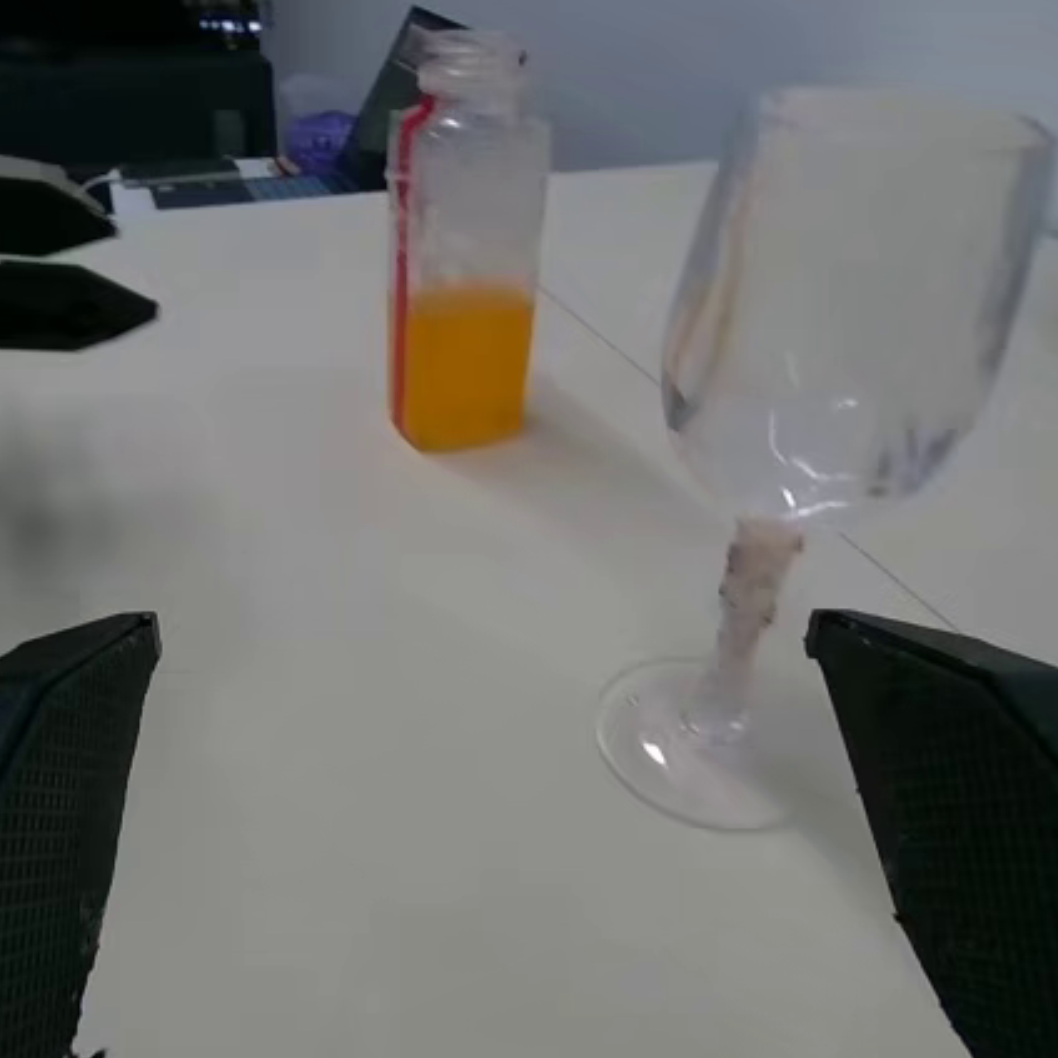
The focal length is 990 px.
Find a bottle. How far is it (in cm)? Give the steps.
Position in the image: (467, 155)
Edges: (448, 449), (478, 34)
Size in pixels = √((478 − 448)² + (449 − 34)²) = 416 px
Real size ≈ 15.9 cm
Depth = focal length × real size ÷ size in pixels = 990 × 15.9 ÷ 416 = 37.8 cm
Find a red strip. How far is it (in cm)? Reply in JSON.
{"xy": [417, 118], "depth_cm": 36.8}
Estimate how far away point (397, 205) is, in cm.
38.4
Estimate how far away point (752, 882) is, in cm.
24.5
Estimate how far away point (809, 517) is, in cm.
22.0
